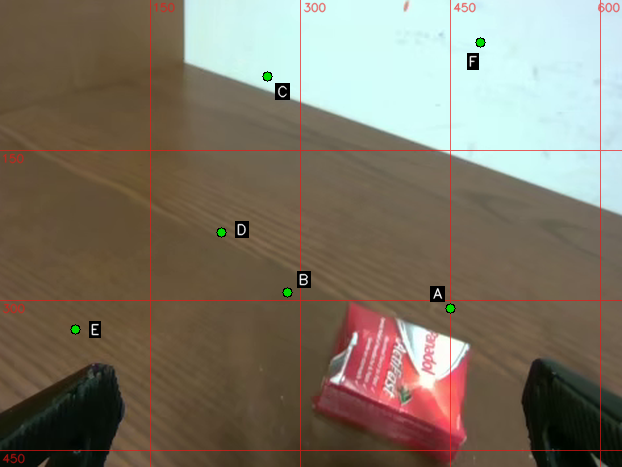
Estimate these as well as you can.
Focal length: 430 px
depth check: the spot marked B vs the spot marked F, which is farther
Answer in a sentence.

Depth comparison of the spot marked B and the spot marked F: the farther is the spot marked F.

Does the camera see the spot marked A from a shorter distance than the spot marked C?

yes

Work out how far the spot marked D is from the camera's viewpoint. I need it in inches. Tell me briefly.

The spot marked D sits 15.2 in from the camera.

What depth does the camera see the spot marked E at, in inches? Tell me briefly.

The spot marked E sits 11.1 in from the camera.

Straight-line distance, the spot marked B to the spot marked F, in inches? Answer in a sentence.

The spot marked B and the spot marked F are 15.4 in apart.

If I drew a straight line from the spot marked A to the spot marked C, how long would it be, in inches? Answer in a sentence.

Between the spot marked A and the spot marked C, the distance is 18.5 in.

